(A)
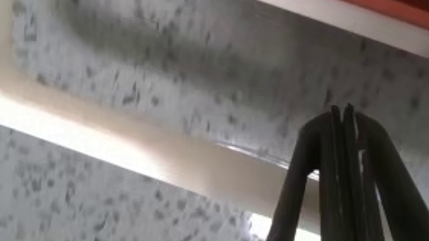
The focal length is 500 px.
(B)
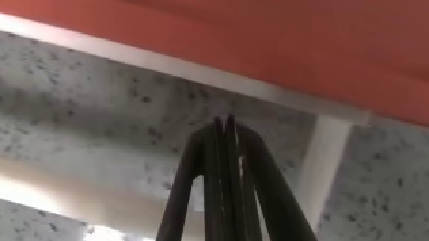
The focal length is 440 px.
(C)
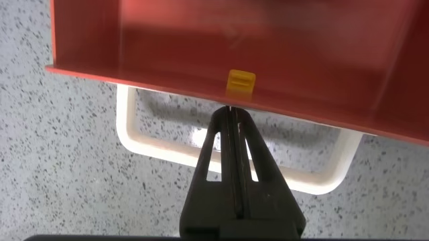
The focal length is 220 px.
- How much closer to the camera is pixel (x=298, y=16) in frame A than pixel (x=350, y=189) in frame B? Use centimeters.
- 2.7 centimetres
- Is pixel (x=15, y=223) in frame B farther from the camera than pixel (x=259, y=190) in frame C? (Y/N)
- Y
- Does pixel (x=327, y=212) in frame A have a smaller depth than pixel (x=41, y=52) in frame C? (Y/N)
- Y
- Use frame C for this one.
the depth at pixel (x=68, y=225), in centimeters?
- around 24.1 centimetres
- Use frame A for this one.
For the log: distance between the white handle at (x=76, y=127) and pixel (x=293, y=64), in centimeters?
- around 6.3 centimetres
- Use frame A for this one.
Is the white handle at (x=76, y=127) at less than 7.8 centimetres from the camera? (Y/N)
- N
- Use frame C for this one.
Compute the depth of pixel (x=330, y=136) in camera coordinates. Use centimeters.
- around 16.8 centimetres
